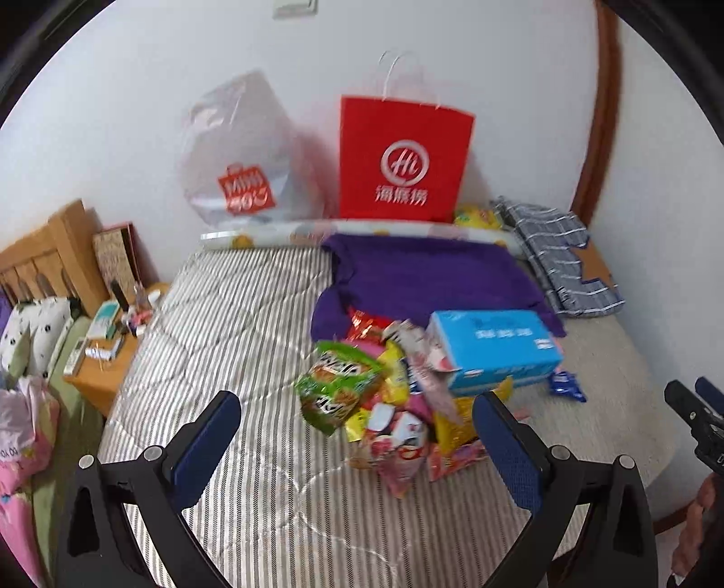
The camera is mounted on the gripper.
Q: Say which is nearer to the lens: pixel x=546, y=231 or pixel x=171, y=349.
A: pixel x=171, y=349
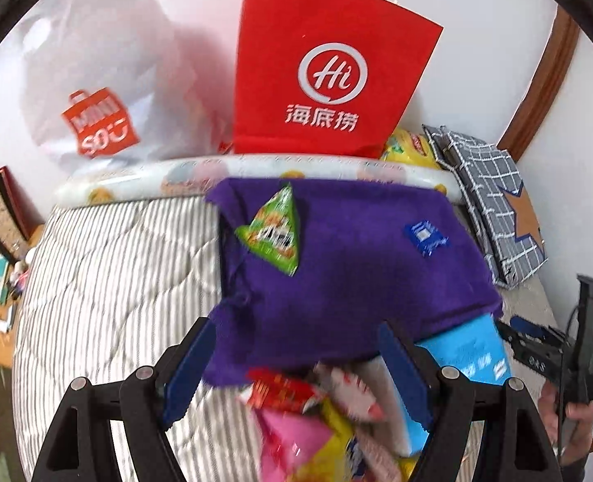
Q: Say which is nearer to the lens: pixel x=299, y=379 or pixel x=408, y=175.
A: pixel x=299, y=379
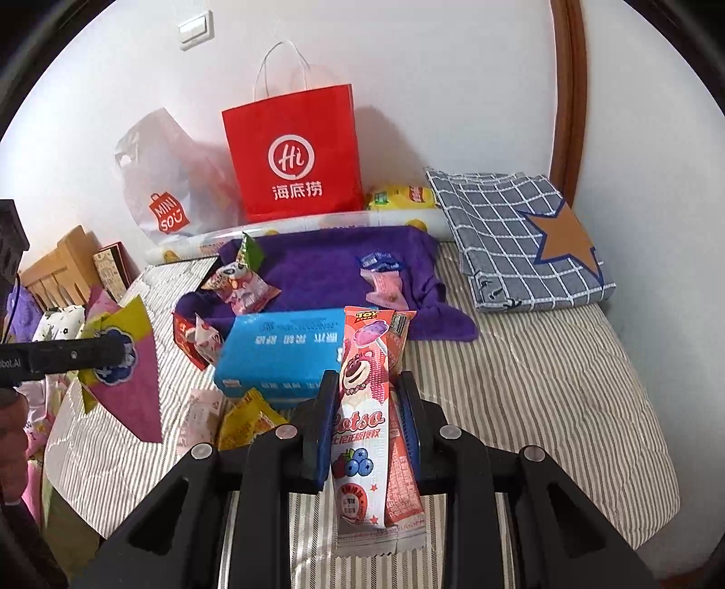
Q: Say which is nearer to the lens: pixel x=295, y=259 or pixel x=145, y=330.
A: pixel x=145, y=330
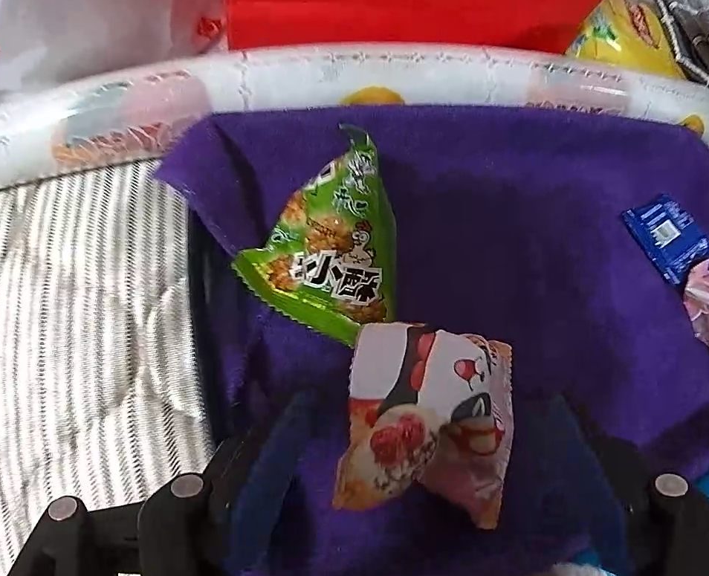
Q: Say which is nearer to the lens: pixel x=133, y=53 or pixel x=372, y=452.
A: pixel x=372, y=452
